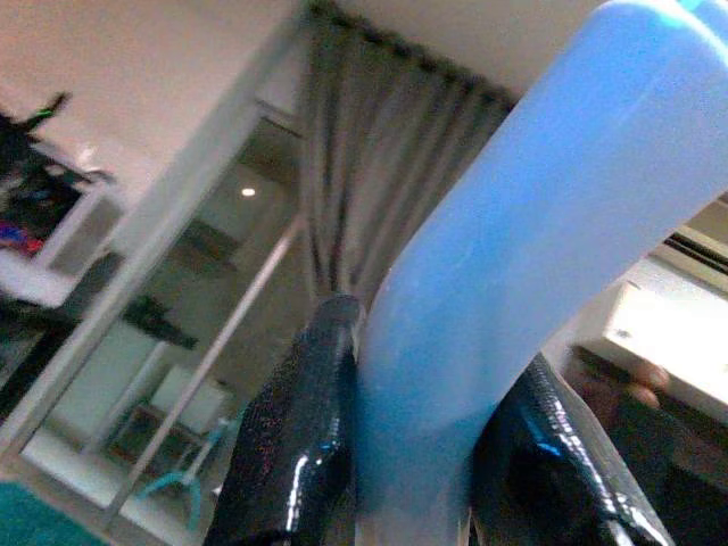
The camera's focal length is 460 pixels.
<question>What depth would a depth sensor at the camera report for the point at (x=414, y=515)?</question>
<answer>~2.9 inches</answer>
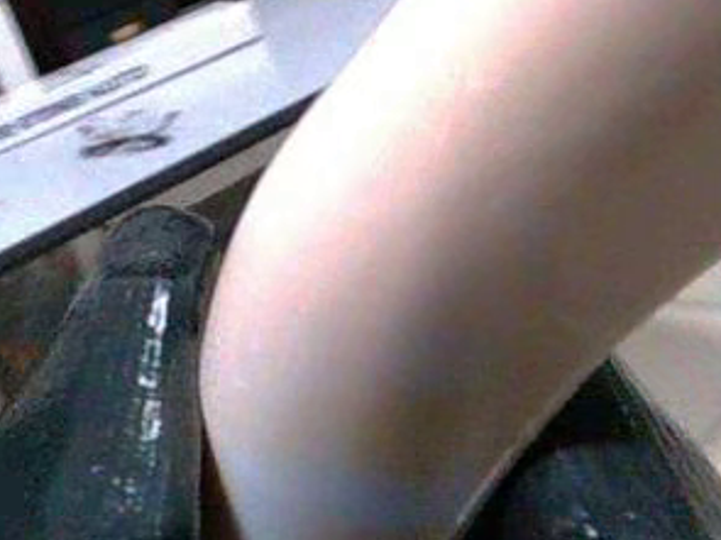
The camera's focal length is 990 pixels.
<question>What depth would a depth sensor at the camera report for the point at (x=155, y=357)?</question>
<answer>~2.5 inches</answer>
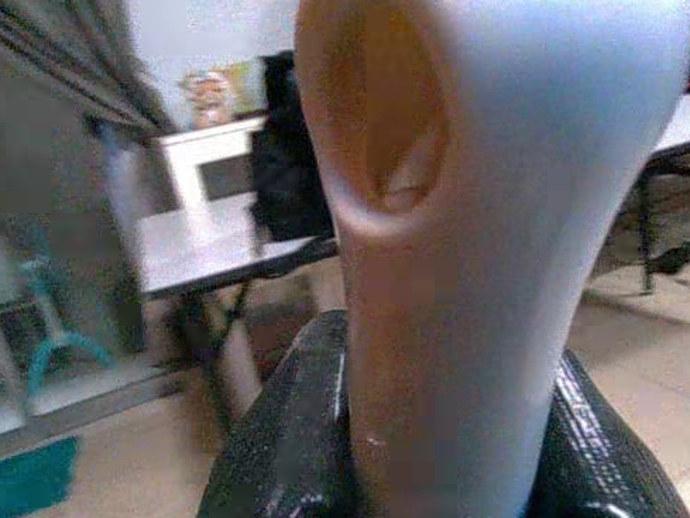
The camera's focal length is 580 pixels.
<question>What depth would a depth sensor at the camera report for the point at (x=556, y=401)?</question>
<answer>~2.5 inches</answer>
